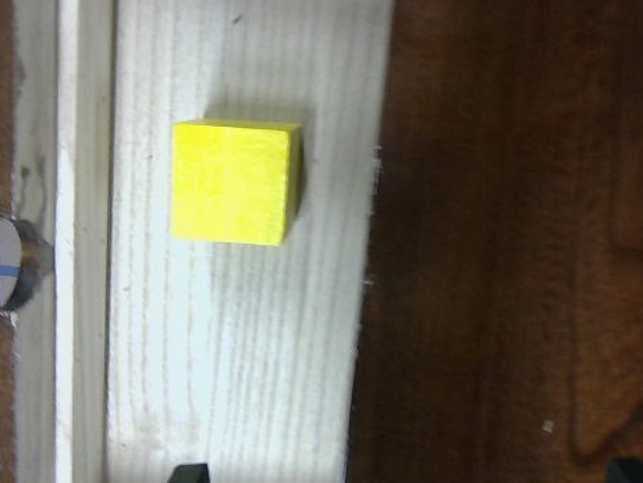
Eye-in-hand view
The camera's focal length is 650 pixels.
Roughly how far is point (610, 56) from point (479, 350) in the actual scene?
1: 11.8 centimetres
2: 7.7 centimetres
1
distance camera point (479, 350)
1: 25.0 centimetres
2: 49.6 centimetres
1
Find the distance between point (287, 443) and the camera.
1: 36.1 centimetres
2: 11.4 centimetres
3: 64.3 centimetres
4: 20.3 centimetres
1
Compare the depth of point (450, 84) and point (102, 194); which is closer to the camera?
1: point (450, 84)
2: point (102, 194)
1
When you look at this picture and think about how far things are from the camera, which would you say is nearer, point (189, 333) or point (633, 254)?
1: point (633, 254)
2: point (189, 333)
1
